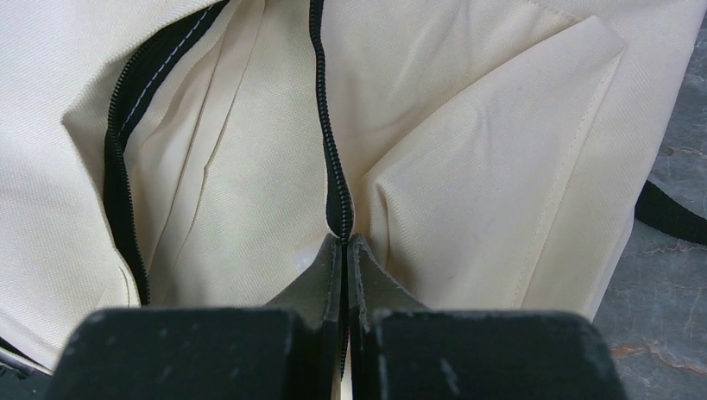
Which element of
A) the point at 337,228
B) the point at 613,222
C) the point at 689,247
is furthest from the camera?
the point at 689,247

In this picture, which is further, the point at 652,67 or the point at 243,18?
the point at 652,67

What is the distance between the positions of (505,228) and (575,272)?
0.042 metres

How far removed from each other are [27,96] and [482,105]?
20.7 centimetres

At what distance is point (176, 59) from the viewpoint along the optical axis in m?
0.158

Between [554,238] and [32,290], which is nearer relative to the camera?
[32,290]

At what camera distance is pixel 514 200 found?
0.641 ft

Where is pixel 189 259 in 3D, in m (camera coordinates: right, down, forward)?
(-0.080, 0.029, 0.182)

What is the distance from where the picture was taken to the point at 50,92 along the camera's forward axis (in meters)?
0.163

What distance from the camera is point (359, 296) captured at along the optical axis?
0.278 feet

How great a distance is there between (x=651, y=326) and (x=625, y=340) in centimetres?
1.7

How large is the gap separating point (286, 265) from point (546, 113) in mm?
154

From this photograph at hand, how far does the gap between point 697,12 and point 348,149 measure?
19.4 centimetres

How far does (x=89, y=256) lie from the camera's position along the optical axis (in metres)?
0.167

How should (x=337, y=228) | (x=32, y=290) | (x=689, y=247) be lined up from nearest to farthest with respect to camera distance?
(x=337, y=228) < (x=32, y=290) < (x=689, y=247)

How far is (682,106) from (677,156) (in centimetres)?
3.1

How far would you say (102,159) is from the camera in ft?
0.519

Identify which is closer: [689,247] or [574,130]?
[574,130]

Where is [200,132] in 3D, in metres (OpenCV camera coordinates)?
(-0.073, -0.033, 0.178)

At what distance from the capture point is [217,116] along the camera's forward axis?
178 mm

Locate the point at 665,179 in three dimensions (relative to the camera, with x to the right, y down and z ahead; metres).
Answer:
(0.188, -0.012, 0.225)

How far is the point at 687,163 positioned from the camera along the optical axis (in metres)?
0.225

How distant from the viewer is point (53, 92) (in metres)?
0.163
